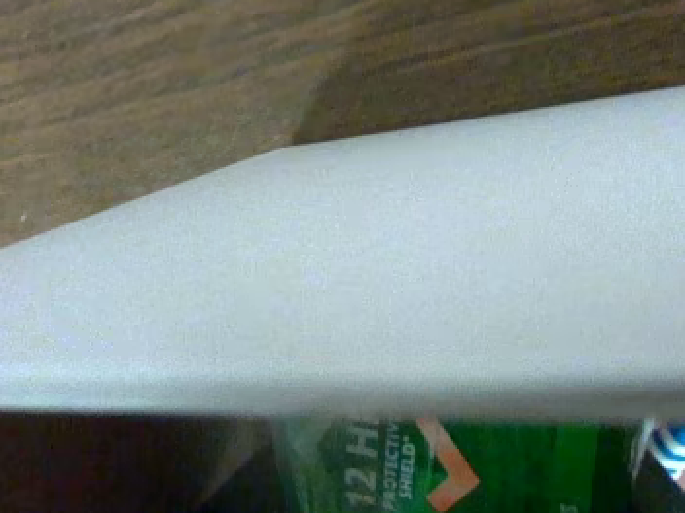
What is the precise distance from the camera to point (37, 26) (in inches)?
5.78

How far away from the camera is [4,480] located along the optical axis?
0.229 ft

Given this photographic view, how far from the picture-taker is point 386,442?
0.237 ft

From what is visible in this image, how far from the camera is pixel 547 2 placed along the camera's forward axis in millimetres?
98

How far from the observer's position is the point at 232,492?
0.078 m

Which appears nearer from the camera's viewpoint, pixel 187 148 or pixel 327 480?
pixel 327 480

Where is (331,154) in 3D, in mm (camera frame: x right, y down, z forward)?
(-2, -18, 112)

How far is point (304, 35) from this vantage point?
0.392ft

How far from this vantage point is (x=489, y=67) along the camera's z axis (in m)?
0.106

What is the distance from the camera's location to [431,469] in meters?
0.071

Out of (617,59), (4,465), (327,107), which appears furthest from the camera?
(327,107)

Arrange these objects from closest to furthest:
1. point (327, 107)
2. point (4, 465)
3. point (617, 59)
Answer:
point (4, 465) < point (617, 59) < point (327, 107)

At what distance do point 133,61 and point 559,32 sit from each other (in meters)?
0.089

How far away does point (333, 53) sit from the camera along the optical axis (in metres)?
0.118

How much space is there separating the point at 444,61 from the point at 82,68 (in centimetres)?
8.4

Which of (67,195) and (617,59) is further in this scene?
(67,195)

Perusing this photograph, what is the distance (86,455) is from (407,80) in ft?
0.254

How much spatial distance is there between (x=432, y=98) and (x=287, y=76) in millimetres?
30

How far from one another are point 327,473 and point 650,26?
0.266 ft

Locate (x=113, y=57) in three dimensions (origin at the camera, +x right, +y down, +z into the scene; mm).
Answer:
(-49, -43, 141)

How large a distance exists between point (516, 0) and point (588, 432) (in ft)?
0.231

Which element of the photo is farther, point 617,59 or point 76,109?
point 76,109

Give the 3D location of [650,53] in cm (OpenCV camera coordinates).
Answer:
(4.9, -3.2, 9.4)
